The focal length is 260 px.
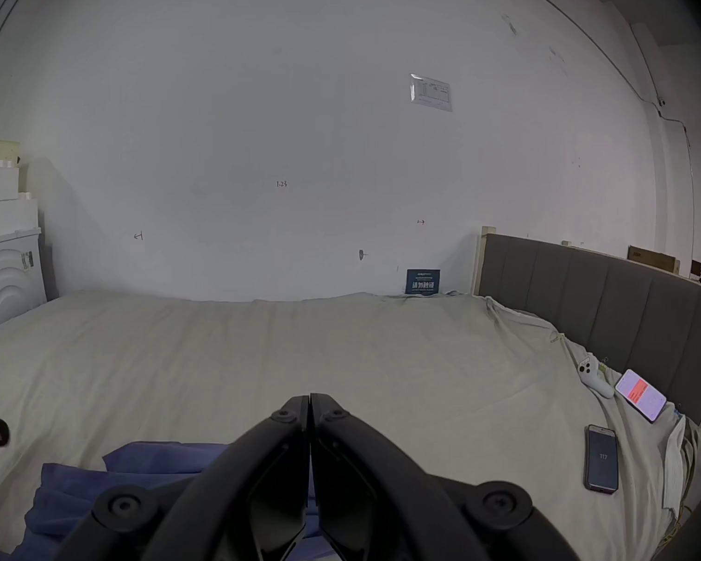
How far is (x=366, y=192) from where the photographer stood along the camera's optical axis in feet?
3.44

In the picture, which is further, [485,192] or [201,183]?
[485,192]

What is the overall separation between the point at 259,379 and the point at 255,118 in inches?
37.50

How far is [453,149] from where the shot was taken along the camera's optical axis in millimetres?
1094

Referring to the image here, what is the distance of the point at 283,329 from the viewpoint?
72.2 centimetres

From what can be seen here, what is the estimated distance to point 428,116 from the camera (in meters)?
1.03

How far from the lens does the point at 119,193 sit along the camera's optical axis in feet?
2.59

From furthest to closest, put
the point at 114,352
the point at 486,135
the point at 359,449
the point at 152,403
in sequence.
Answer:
the point at 486,135 → the point at 114,352 → the point at 152,403 → the point at 359,449

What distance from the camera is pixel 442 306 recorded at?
37.78 inches

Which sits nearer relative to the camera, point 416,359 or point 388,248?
point 416,359

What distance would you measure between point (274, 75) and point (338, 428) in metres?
1.21

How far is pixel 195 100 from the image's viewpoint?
0.79 metres

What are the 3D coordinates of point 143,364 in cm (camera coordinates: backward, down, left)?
(-43.6, 18.8, 44.7)

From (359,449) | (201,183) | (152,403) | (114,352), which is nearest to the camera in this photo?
(359,449)

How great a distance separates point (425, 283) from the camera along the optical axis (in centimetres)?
120.7

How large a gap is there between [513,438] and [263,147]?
114.8 centimetres

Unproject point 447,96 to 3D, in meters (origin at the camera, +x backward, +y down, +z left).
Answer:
(-1.028, -0.874, -0.493)

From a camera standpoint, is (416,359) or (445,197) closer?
(416,359)

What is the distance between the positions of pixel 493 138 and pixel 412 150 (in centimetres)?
51.5

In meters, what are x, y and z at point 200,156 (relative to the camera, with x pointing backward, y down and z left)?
(-0.856, -0.499, 0.582)

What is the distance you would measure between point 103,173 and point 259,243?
82.7cm

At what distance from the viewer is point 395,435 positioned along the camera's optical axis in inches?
14.54

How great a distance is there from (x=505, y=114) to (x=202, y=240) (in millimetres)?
1648
